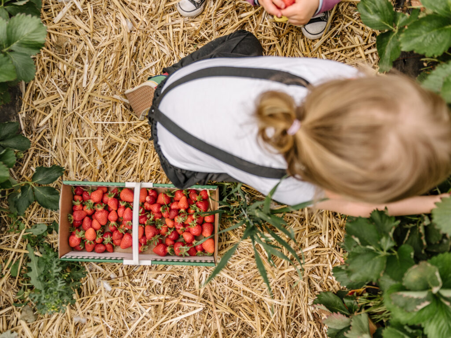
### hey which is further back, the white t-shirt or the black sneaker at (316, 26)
the black sneaker

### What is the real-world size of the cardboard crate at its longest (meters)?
0.377 m

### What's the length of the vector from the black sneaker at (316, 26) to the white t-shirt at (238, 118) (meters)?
0.468 m

